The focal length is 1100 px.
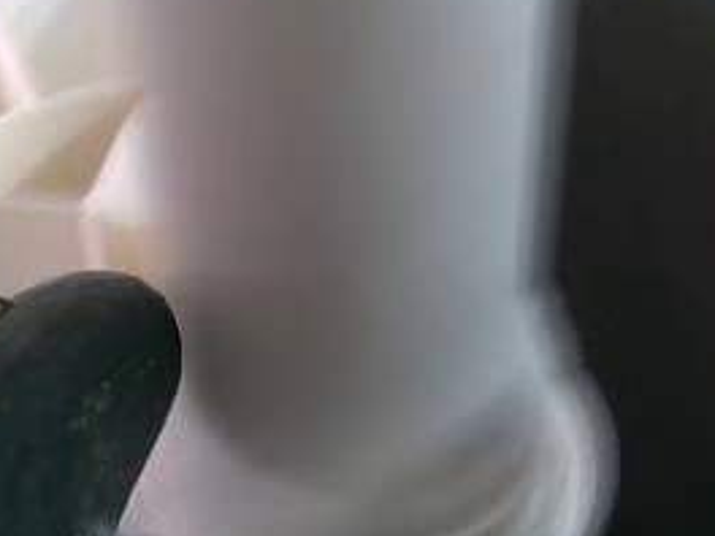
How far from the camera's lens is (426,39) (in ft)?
0.277

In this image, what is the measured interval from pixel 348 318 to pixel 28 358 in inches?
1.21

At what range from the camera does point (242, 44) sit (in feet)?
0.274

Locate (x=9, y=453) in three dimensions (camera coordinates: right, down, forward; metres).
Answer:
(-0.022, 0.012, 0.070)

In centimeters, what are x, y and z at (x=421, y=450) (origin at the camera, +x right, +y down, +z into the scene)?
(0.6, 1.8, 10.9)

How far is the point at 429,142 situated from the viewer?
0.297 ft

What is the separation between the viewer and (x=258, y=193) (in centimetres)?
9.1

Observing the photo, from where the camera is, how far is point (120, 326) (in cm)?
8.6

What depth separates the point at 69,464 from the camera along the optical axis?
2.95 inches

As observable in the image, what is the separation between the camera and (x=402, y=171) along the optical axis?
0.300 ft

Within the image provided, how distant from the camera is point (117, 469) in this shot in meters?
0.083

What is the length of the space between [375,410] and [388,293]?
1.3 centimetres

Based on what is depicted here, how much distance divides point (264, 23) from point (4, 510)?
3.9 cm

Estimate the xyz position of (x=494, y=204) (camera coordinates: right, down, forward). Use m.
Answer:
(0.012, -0.006, 0.099)

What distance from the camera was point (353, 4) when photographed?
81 millimetres

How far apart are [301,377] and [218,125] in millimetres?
26

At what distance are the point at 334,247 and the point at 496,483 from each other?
0.037 m
